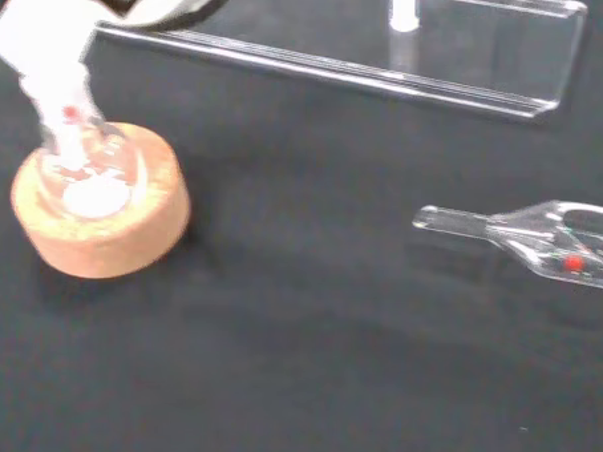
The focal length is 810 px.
Input: Could you estimate how far the surface at 195,354 is from the camera?
Output: 36.1 cm
Input: Which one is farther, camera-wise: the funnel stem at 61,112 or the surface at 392,31?
Output: the surface at 392,31
Input: What distance is there between the stopper at 569,246 and the funnel stem at 61,112?
Output: 23.2 cm
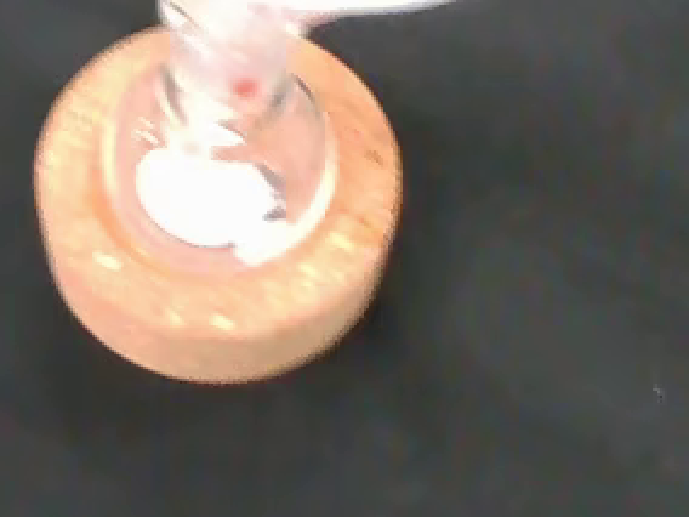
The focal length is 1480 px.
Input: Could you estimate how far the surface at 462,314 is from the camera?
Output: 34.3 cm
Input: Which one is farther, camera-wise: the surface at 425,178 or the small round-bottom flask at 214,154?
Output: the surface at 425,178
Input: What distance is there between the small round-bottom flask at 214,154 and the surface at 372,37?
Output: 8.8 cm
